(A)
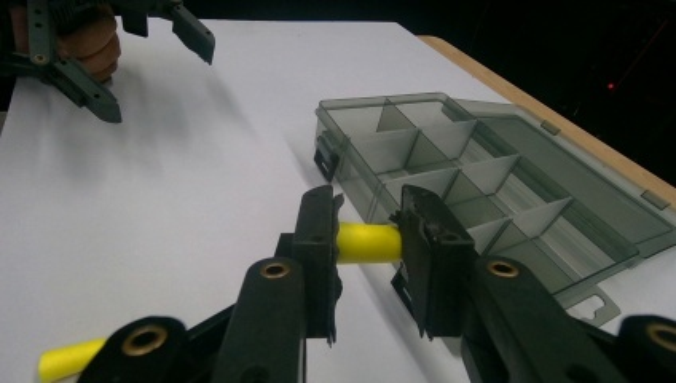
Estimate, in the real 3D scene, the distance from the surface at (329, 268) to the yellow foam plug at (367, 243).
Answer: 0.020 m.
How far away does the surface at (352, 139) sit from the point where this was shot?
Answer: 0.243 m.
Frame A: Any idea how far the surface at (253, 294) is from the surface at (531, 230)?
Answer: 0.235 m.
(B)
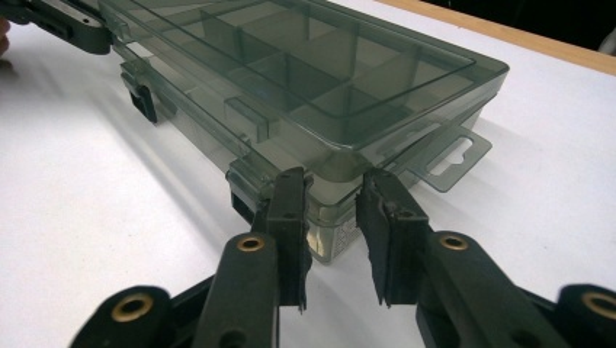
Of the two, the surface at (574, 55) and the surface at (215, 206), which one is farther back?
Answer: The surface at (574, 55).
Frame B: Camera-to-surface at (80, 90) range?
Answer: 0.230 m.
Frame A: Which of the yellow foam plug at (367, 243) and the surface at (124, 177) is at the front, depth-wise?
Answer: The yellow foam plug at (367, 243).
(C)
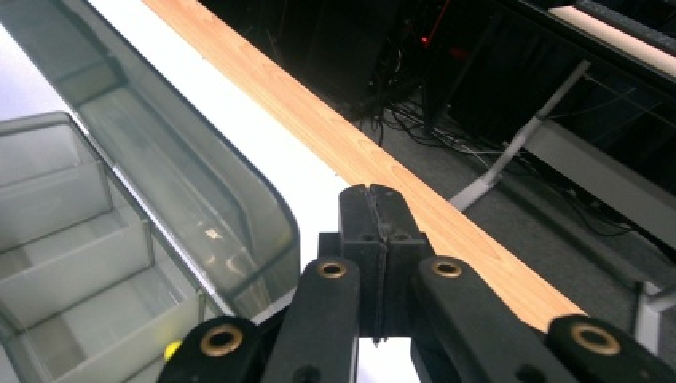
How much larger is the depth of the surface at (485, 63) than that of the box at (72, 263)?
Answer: 1.509 m.
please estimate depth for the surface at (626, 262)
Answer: 1.543 m.
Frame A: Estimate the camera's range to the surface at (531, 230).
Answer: 0.242 m.
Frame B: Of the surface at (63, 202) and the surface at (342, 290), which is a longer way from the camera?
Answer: The surface at (63, 202).
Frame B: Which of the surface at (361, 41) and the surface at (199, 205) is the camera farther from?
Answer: The surface at (361, 41).
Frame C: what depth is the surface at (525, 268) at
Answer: 0.323 m.
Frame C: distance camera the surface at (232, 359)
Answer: 0.052 m.
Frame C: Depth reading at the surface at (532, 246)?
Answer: 1.420 m.
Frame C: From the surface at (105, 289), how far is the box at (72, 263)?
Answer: 0.035 m.
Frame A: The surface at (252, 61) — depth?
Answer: 0.398 m.
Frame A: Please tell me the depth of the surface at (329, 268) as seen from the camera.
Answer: 0.073 m.
